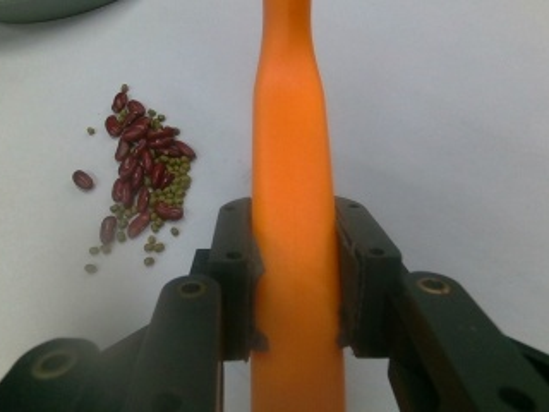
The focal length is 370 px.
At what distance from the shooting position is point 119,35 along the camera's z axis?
0.271 m

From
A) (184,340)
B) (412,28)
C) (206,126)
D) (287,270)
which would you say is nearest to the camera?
(184,340)

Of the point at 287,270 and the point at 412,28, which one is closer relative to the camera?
the point at 287,270

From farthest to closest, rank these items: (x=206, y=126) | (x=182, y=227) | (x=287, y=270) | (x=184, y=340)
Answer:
(x=206, y=126), (x=182, y=227), (x=287, y=270), (x=184, y=340)

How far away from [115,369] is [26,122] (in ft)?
0.785

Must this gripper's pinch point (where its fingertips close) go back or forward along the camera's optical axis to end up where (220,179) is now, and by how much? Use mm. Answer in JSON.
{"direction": "forward", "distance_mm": 96}

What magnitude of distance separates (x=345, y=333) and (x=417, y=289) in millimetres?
23

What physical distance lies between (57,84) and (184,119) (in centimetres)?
10.2

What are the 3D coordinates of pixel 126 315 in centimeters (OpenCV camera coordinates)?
(-7.2, 5.3, 17.7)

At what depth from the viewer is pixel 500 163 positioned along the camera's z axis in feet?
0.676

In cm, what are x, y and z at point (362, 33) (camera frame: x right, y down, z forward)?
(6.0, -11.8, 25.8)

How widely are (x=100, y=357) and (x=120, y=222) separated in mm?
151

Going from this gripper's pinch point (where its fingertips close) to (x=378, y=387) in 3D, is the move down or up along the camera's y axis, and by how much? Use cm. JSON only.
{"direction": "down", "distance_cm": 7.0}

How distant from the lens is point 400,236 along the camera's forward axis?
0.623 feet

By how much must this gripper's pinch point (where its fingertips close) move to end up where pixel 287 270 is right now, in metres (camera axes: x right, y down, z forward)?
(0.000, 0.008, -0.027)

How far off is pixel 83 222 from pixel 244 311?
160 mm

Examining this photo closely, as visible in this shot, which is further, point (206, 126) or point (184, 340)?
point (206, 126)

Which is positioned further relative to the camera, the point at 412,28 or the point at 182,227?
the point at 412,28

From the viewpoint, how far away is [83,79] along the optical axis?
0.251 meters

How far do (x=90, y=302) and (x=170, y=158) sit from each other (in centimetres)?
8.9

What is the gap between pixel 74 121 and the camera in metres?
0.234

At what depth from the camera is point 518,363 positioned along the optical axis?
0.052 metres

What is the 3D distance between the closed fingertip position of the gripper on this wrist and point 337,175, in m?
0.103

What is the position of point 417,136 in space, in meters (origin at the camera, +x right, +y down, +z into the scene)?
(0.081, -0.040, 0.217)

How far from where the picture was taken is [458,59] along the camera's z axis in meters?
0.242

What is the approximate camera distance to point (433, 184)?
0.203 metres

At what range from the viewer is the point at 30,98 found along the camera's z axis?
246mm
